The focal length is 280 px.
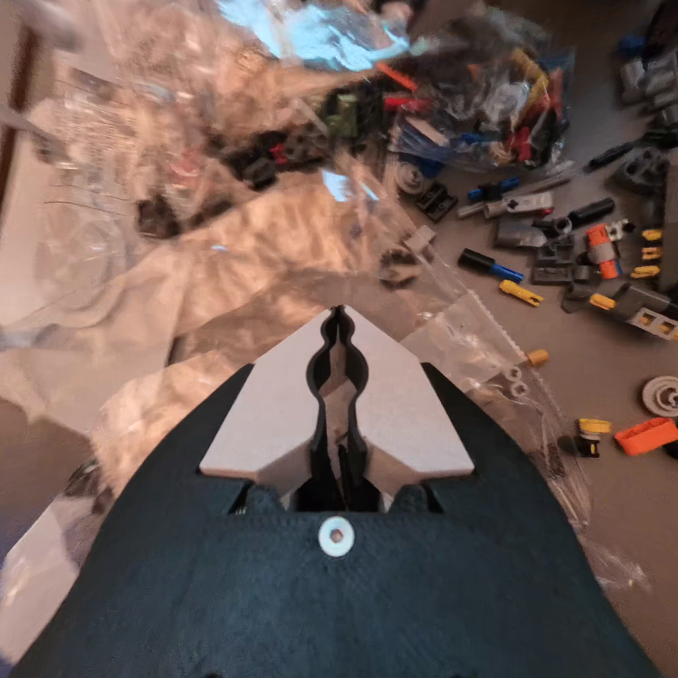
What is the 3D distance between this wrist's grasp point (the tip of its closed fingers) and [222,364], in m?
0.08

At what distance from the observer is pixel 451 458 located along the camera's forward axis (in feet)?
0.22

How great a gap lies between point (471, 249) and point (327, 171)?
8.8cm

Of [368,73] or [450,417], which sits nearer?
[450,417]

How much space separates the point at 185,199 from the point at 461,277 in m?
0.16

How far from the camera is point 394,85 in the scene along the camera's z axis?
14.2cm

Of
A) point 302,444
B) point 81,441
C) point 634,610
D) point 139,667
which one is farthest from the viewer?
point 81,441

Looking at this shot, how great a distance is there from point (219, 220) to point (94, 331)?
0.13 metres

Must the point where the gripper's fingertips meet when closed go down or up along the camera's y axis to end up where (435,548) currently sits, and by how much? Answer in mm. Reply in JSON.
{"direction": "down", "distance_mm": 51}

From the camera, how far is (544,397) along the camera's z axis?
0.480 feet

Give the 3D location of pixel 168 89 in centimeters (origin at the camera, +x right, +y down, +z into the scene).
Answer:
(-8.5, -12.3, 14.1)

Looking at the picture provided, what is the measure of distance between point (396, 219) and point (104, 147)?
7.17 inches

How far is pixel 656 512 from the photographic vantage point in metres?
0.14

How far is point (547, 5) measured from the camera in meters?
0.15

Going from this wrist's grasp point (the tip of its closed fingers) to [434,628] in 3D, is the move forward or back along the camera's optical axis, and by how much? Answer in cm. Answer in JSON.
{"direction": "back", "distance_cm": 11.2}

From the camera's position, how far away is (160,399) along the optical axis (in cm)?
16.3

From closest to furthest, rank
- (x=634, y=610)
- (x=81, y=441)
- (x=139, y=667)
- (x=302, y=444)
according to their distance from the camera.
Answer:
1. (x=139, y=667)
2. (x=302, y=444)
3. (x=634, y=610)
4. (x=81, y=441)

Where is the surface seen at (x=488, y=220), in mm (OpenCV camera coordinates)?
(80, -63, 152)

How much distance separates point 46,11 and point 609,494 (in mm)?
283

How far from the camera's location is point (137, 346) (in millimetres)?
193

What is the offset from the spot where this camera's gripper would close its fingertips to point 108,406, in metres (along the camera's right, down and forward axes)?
(-0.131, 0.054, 0.010)

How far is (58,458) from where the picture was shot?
0.21 meters

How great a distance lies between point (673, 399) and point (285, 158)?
0.22 meters

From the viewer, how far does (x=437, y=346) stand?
15.6cm

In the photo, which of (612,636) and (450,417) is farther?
(450,417)

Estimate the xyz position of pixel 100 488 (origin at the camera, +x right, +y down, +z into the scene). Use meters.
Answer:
(-0.126, 0.079, 0.151)
